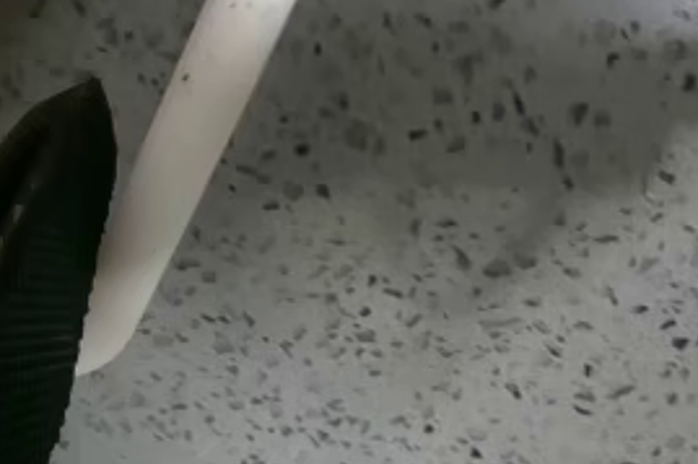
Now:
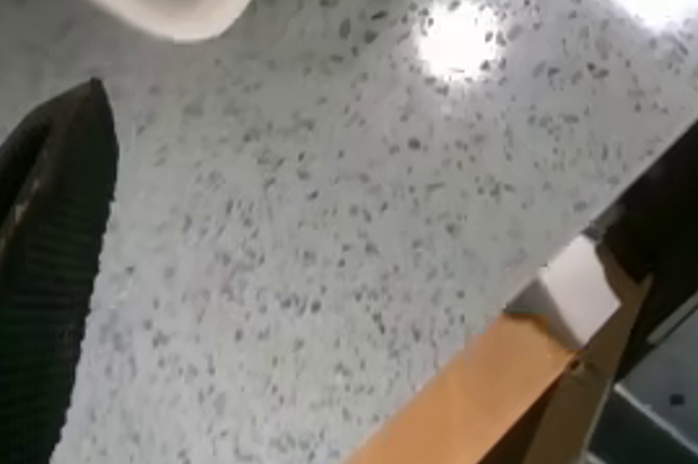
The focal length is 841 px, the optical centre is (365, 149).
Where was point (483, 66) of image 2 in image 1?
out of view
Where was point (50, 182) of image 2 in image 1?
on the gripper
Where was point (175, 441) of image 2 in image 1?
out of view
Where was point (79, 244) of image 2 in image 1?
on the gripper
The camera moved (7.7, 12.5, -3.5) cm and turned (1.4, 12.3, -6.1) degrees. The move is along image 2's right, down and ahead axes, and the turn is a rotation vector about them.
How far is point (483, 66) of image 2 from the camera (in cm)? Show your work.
Match in image 1: out of view, so can't triangulate
Estimated depth: about 23.0 cm
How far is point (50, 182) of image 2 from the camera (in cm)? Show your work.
Match in image 1: it moves with the camera, so can't triangulate
Estimated depth: about 10.1 cm
